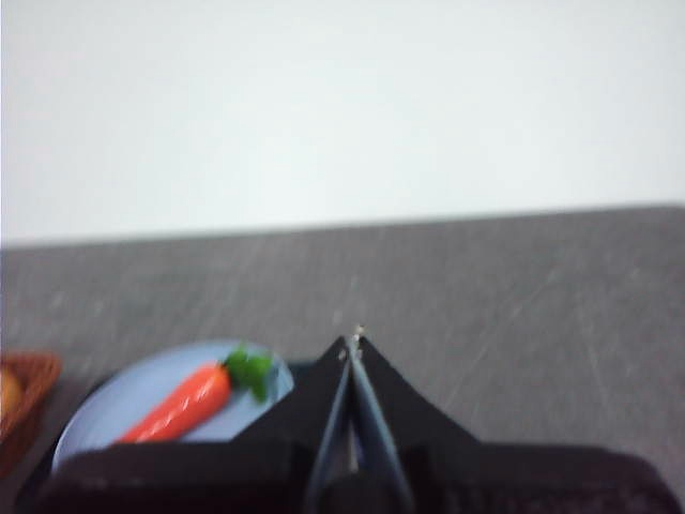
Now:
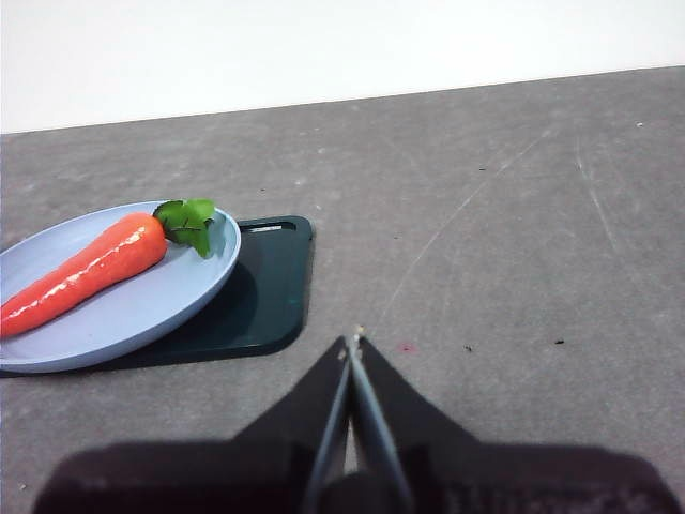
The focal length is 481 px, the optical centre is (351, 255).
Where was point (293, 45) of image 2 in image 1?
[329, 178]
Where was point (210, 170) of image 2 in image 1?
[257, 299]
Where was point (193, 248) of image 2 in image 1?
[250, 391]
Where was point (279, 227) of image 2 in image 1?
hidden
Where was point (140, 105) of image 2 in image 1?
[193, 222]
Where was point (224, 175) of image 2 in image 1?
[269, 305]
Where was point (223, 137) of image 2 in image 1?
[266, 260]
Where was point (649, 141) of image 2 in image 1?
[641, 295]
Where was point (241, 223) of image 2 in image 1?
[290, 362]
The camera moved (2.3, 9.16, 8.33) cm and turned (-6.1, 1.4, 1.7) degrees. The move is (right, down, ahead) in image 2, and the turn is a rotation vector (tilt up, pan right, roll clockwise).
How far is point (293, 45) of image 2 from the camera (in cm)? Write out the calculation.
Match in image 1: (329, 178)
Lens distortion: small
Corrected for the turn = (329, 178) rotated by (6.1, -1.4, -1.7) degrees = (313, 125)
Disparity in y = 125 - 45 = 80 px
Pixels from centre = 125 - 255 = -130 px
Depth = (focal length × move down - pixels from centre × move ahead) / disparity = (481 × 9.16 - (-130) × 8.33) / 80 = (4405.96 - (-1082.9)) / 80 = 5488.86 / 80 = 68.6 cm
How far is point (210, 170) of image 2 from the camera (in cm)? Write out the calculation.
Match in image 1: (257, 299)
Lens distortion: small
Corrected for the turn = (257, 299) rotated by (6.1, -1.4, -1.7) degrees = (246, 251)
Disparity in y = 251 - 170 = 81 px
Pixels from centre = 251 - 255 = -4 px
Depth = (focal length × move down - pixels from centre × move ahead) / disparity = (481 × 9.16 - (-4) × 8.33) / 81 = (4405.96 - (-33.32)) / 81 = 4439.28 / 81 = 54.8 cm
